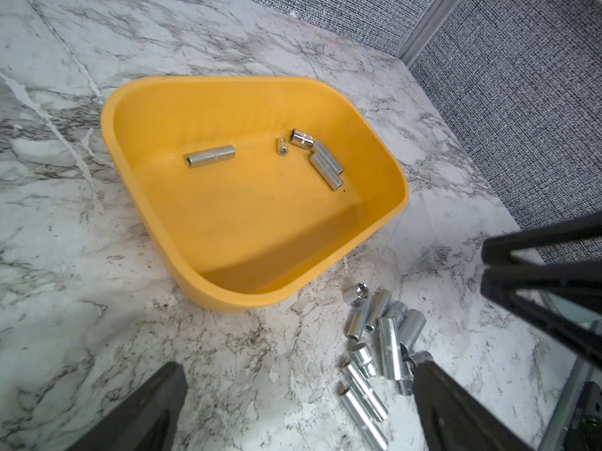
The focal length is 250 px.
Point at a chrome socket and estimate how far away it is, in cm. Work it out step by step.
Location: (205, 157)
Edges: (185, 161), (234, 151)
Size in the image = sqrt((234 - 185)^2 + (161 - 151)^2) = 50 px
True size ≈ 4.5 cm
Distance from the camera = focal length * true size / size in the image = 250 * 4.5 / 50 = 22.5 cm
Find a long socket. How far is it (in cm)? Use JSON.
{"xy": [374, 404], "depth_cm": 19.1}
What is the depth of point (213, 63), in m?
0.30
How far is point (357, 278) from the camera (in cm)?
25.0
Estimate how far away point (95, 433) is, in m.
0.06
